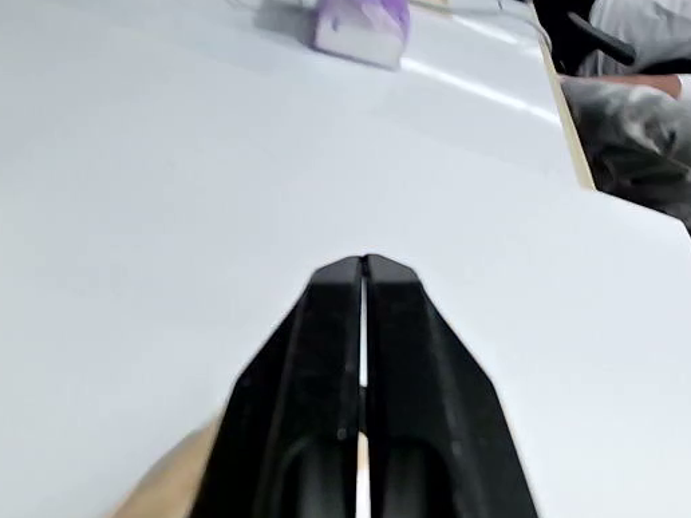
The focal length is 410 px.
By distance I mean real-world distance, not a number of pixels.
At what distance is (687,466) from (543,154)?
0.29 metres

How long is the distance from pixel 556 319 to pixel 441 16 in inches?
19.99

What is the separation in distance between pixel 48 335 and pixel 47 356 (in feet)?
0.03

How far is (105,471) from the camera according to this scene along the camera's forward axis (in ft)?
0.52

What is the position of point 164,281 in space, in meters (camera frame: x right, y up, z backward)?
(-0.094, -0.012, -0.213)

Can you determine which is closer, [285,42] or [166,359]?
[166,359]

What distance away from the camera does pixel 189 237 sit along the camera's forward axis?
235mm

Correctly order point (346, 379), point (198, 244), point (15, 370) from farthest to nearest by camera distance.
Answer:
point (198, 244)
point (15, 370)
point (346, 379)

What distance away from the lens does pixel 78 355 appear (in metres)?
0.18

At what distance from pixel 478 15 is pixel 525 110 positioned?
0.28 metres

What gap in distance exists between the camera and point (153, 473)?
16.0 cm

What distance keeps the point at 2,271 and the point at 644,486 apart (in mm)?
338

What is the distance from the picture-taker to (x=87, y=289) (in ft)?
0.66

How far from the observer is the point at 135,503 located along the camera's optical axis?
0.15m

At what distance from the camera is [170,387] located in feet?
0.60

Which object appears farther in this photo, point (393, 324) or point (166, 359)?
point (166, 359)

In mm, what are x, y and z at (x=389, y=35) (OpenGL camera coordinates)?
(44, 227, -409)

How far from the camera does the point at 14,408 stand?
0.16 meters

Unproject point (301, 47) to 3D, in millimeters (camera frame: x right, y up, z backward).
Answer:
(-45, 219, -419)

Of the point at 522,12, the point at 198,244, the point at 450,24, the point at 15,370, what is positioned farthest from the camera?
the point at 522,12

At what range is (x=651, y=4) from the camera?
3.667 feet

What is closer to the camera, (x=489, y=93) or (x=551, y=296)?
(x=551, y=296)

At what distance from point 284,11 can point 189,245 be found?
0.36m
